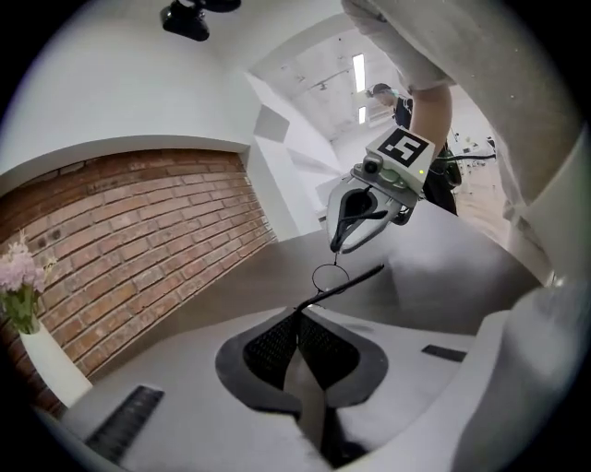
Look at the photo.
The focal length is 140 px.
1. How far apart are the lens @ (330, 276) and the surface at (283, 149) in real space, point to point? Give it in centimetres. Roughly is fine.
122 cm.
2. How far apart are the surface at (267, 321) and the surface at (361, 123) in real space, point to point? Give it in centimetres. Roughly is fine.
532 cm.
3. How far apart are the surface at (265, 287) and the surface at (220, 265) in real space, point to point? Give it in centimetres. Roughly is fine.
44 cm.
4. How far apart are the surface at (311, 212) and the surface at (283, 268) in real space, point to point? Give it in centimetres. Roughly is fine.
90 cm.
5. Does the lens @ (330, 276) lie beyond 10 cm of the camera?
Yep.
